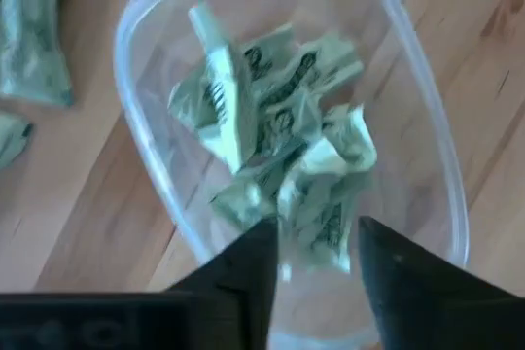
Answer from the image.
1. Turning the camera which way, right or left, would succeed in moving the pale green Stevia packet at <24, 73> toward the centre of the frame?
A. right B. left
B.
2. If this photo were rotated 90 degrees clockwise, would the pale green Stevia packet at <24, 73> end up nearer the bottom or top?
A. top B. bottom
A.
